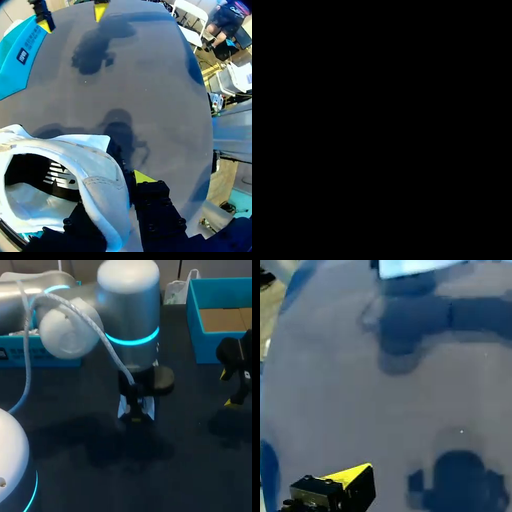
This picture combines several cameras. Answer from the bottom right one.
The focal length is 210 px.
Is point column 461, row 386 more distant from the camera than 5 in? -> Yes.
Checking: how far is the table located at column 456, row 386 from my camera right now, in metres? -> Roughly 0.276 m.
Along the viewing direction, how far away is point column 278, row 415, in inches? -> Roughly 14.6 in.
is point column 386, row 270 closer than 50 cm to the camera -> Yes.
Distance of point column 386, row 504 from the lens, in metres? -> Roughly 0.266 m.
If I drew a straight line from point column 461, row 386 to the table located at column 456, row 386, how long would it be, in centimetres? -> Roughly 0.7 cm.
